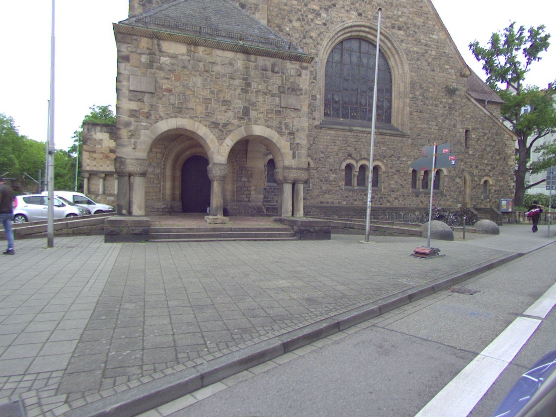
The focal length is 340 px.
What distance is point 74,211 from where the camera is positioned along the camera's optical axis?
56.8ft

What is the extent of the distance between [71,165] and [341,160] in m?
30.6

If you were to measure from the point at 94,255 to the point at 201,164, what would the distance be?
1132 cm

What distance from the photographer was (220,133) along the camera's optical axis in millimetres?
12239

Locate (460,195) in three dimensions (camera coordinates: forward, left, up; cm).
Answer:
(2576, -1313, 93)

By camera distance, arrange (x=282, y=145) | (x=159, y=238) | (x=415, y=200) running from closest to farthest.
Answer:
(x=159, y=238)
(x=282, y=145)
(x=415, y=200)

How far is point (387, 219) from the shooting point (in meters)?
23.4

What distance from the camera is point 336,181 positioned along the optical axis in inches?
871

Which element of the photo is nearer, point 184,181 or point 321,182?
point 184,181

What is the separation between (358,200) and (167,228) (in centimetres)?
1488

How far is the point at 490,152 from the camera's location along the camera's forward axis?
28169mm

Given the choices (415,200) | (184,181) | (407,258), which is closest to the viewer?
(407,258)

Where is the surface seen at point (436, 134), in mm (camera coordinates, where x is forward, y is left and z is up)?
(24925, -11101, 4997)

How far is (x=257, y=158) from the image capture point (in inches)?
723

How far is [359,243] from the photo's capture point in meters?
11.4

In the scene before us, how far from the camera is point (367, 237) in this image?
479 inches

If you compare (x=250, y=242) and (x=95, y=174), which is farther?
(x=95, y=174)

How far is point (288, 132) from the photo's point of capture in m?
13.2

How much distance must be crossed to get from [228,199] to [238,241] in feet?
24.8

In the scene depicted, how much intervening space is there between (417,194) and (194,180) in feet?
50.4

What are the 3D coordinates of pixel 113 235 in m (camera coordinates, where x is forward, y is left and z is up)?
(9.46, 4.64, -0.74)

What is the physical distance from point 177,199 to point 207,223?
600 centimetres

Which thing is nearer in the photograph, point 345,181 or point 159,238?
point 159,238
